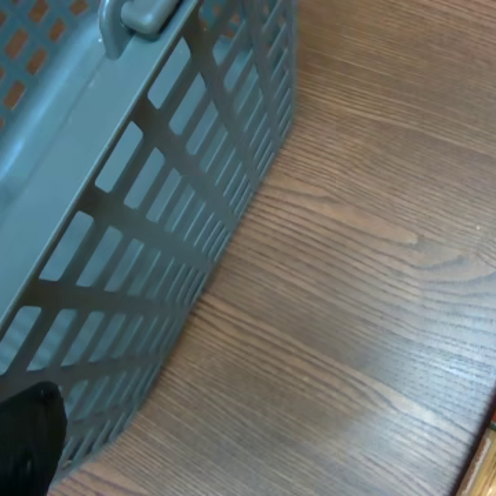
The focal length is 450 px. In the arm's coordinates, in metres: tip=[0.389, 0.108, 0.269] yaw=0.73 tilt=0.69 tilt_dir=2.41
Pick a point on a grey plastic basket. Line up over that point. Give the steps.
Grey plastic basket: pixel (66, 137)
Going straight down, the gripper lands at: (324, 369)
Offset right in the picture ≈ -0.067 m
Offset up in the picture ≈ 0.072 m
Picture right, in the arm's axes = (cos(yaw), sin(yaw)) = (cos(0.73), sin(0.73)) = (0.745, 0.667)
Picture up, in the arm's axes = (-sin(yaw), cos(yaw)) = (-0.667, 0.745)
Move = offset right × picture right + offset up × picture up = -0.067 × (0.745, 0.667) + 0.072 × (-0.667, 0.745) = (-0.098, 0.009) m
Target = tip + move = (0.389, 0.108) + (-0.098, 0.009) = (0.291, 0.117) m
Distance to move = √((-0.098)² + 0.009²) = 0.098 m
Lined up to begin with (within 0.02 m)? 0.098 ≥ 0.02, so no
